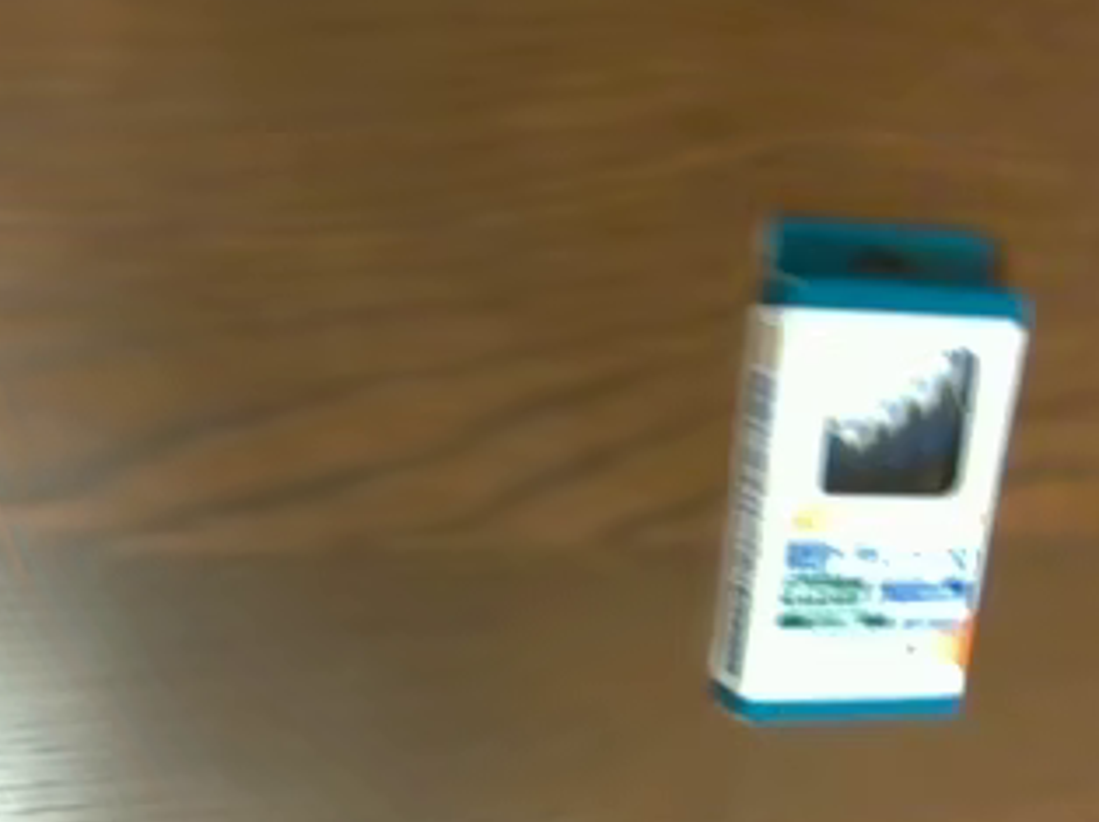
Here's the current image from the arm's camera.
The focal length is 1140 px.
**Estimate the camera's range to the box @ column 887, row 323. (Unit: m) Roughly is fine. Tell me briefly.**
The camera is separated from the box @ column 887, row 323 by 0.32 metres.

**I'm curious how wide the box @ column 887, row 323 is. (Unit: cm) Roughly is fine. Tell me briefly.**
A gripper closing on the box @ column 887, row 323 needs an opening of about 8 centimetres.

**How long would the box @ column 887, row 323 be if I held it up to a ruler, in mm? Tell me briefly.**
The longest visible dimension of the box @ column 887, row 323 is 149 millimetres.

